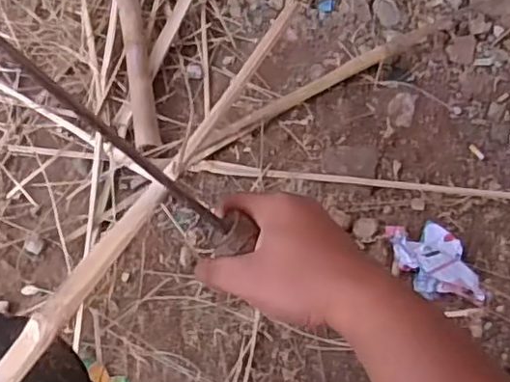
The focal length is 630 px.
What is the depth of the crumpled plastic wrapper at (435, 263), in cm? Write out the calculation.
Opposite edges: (386, 227), (484, 303)
Physical size ≈ 16.4 cm
Size in the image = √((484 - 386)² + (303 - 227)²) = 124 px
Distance from the camera = focal length · physical size / size in the image = 630 · 16.4 / 124 = 83.3 cm
